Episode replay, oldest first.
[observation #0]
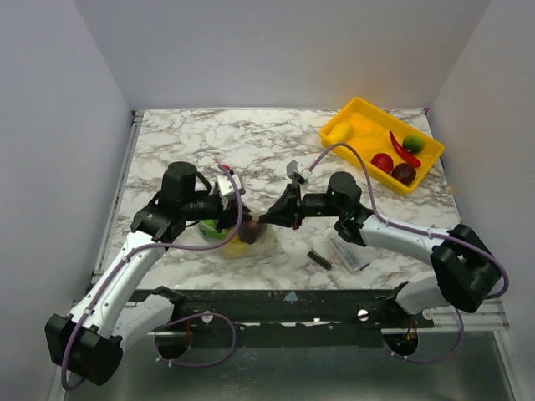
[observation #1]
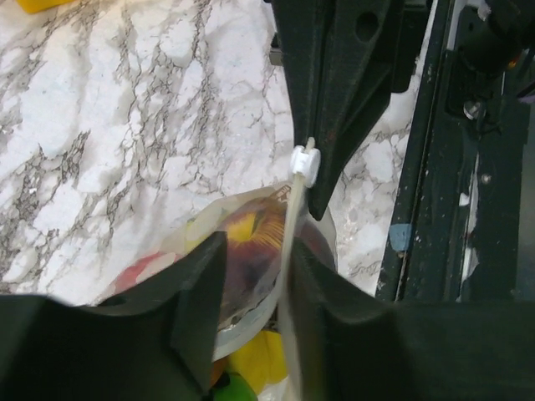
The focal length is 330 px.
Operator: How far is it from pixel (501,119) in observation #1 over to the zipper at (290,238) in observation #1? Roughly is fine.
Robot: approximately 445mm
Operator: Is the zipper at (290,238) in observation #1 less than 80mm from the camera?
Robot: no
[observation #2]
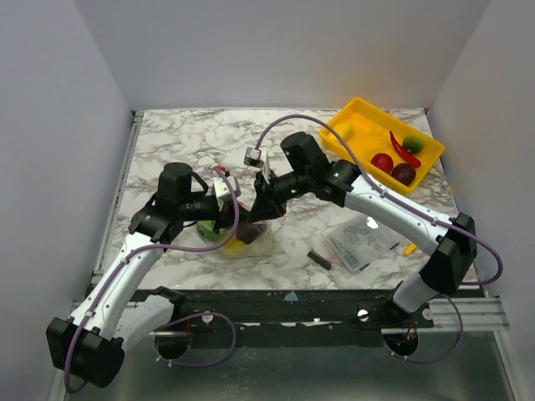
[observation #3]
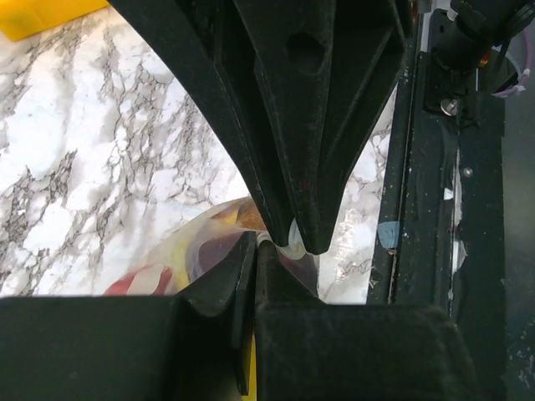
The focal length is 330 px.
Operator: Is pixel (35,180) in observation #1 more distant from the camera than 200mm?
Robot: yes
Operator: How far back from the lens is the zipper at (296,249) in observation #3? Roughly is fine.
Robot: approximately 129mm
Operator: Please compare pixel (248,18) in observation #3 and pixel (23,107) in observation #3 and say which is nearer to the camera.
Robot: pixel (248,18) in observation #3
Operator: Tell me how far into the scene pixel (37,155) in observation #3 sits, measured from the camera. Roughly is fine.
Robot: approximately 391mm
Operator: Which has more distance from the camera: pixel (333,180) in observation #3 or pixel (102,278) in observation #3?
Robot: pixel (102,278) in observation #3
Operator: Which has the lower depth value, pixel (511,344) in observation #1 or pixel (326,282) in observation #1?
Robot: pixel (511,344) in observation #1
